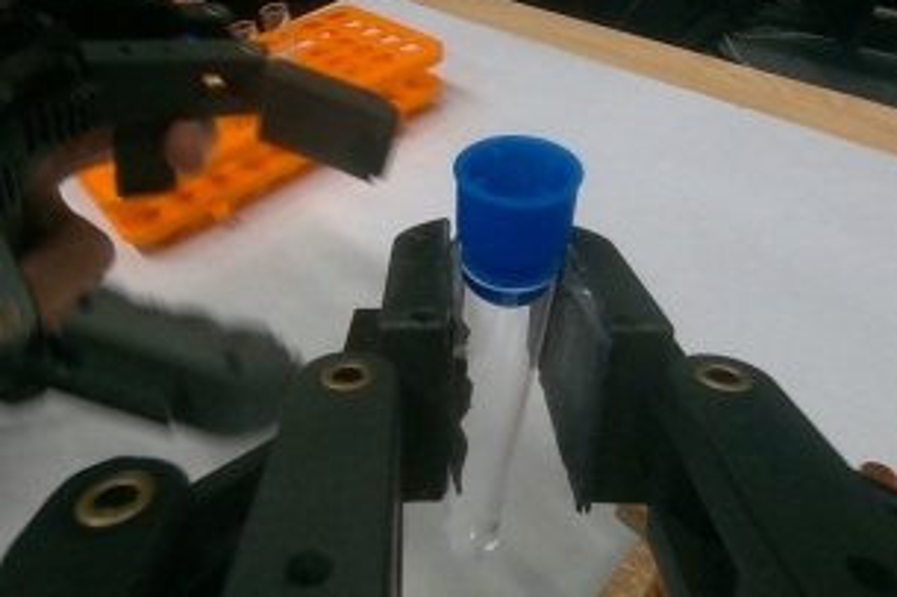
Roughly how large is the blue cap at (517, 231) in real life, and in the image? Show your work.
Real size ≈ 2.0 cm
Endpoints: (517, 136), (517, 301)
Size in the image = 301 - 136 = 165 px
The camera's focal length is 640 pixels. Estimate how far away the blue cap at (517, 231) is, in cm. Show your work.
Depth = focal length * real size / size in the image = 640 * 2.0 / 165 = 7.8 cm
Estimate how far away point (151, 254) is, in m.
0.366
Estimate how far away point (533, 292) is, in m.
0.079
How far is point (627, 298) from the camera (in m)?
0.074
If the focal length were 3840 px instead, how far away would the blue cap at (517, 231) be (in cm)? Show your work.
Depth = focal length * real size / size in the image = 3840 * 2.0 / 165 = 46.5 cm
